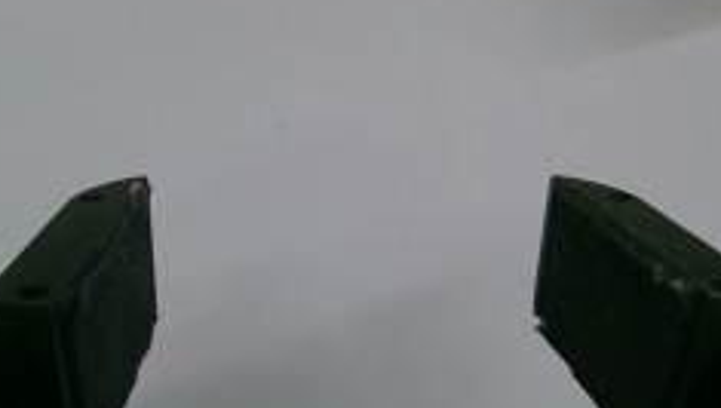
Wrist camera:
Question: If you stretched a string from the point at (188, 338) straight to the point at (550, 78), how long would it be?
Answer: Around 155 millimetres.

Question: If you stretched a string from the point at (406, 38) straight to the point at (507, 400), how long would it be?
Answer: Around 135 millimetres.

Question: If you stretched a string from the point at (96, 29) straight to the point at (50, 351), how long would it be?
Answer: Around 174 millimetres.

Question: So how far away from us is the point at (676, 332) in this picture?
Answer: Around 77 millimetres.

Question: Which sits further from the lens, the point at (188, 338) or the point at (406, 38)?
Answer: The point at (406, 38).

